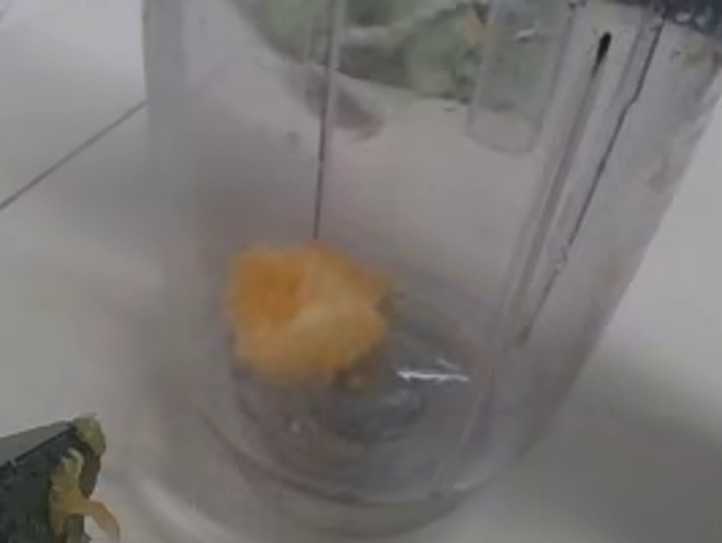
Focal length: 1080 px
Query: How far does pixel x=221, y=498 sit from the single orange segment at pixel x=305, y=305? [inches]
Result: 3.4
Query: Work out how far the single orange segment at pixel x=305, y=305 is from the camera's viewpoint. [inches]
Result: 8.9
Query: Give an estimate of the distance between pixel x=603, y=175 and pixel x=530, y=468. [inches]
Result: 4.8
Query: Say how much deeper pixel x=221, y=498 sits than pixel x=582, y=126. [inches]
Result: 3.5
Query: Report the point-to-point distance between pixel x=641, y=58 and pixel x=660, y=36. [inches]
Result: 0.2
